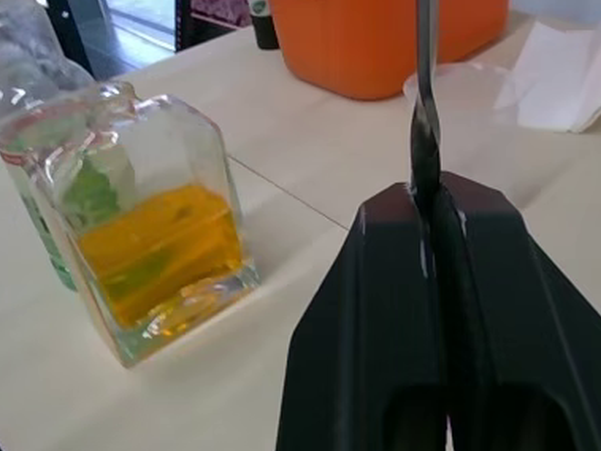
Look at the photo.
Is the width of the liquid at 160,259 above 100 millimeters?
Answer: Nope
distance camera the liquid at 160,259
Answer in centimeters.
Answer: I'd say 32.5 centimeters.
